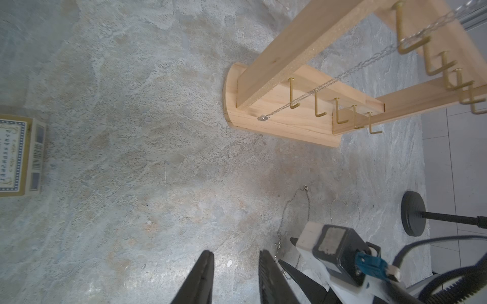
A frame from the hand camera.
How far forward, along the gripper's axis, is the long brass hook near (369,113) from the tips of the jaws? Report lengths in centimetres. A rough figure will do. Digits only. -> 19
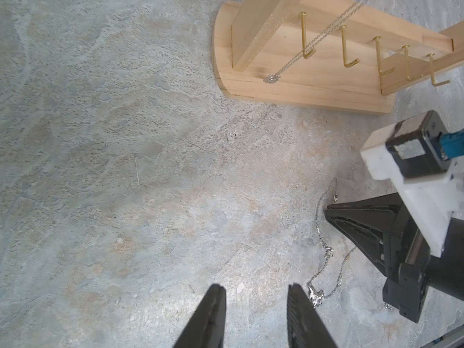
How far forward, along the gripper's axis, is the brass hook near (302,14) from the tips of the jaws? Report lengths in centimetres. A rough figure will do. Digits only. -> 13
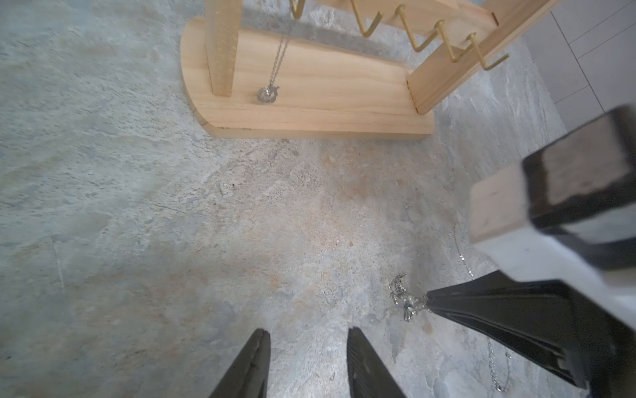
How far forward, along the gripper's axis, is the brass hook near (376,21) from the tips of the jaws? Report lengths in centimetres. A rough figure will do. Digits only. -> 11
